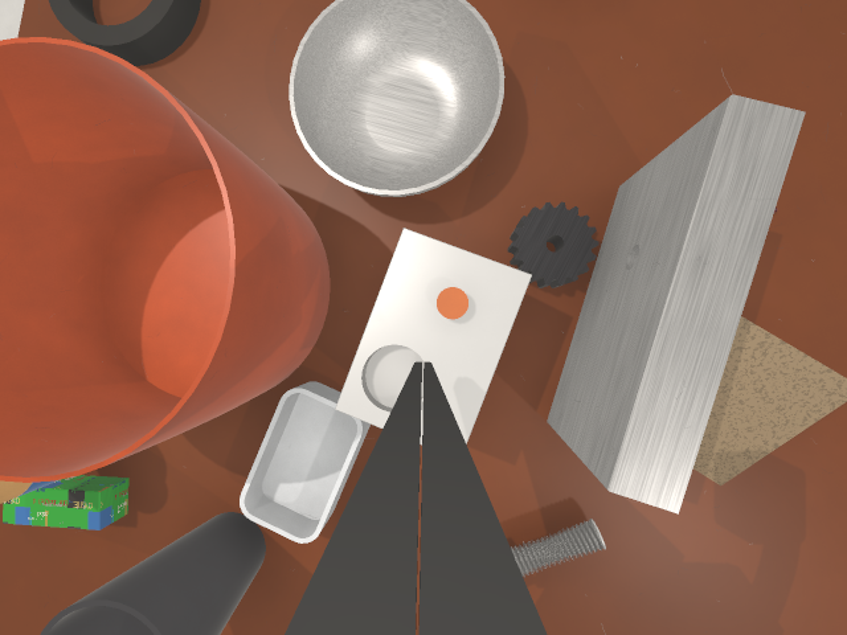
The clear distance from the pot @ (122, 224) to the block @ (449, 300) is 1.7 in.
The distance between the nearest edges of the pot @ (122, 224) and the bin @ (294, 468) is 0.4 in.
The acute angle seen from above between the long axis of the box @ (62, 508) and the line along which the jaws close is 0°.
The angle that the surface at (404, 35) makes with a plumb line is 49°.
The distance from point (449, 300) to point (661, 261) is 4.0 in.
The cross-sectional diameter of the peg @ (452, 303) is 0.7 in.
